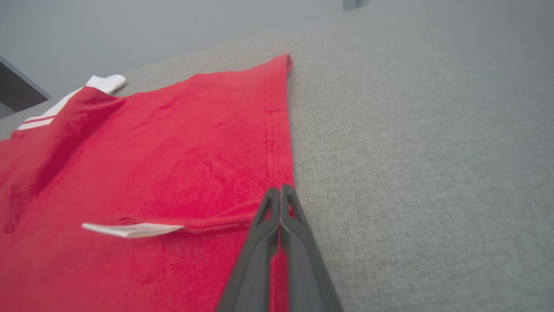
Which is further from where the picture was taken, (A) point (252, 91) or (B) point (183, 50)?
(B) point (183, 50)

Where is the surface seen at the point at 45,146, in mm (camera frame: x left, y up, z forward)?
(219, 25, 192)

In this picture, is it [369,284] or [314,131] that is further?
[314,131]

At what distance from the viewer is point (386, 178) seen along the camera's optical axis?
12.4cm

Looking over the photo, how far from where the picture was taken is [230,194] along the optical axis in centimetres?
14.0

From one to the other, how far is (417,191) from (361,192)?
0.096 ft

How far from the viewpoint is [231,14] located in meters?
0.505

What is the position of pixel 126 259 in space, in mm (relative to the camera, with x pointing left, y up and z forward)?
(95, -55, 132)

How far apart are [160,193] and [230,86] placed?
116 mm

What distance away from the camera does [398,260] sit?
0.332 feet

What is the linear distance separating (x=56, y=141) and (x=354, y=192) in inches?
10.57

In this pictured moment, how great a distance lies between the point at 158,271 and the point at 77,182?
13.0 centimetres

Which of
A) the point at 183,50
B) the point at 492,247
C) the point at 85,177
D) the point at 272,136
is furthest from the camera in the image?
the point at 183,50

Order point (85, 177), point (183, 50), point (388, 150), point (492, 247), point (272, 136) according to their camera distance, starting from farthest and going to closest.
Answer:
point (183, 50) > point (85, 177) > point (272, 136) > point (388, 150) > point (492, 247)

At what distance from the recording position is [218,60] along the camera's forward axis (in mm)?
261

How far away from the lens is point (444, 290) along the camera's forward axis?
9.1 centimetres

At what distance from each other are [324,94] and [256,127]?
6.4 centimetres

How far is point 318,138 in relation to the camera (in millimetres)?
153

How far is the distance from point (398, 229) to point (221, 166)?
0.117 meters

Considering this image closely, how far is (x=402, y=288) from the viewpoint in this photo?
0.311 ft

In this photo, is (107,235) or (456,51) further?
(456,51)

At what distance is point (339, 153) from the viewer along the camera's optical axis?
0.466 feet

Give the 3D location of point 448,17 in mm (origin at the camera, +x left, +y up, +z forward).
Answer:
(-170, 154, 203)
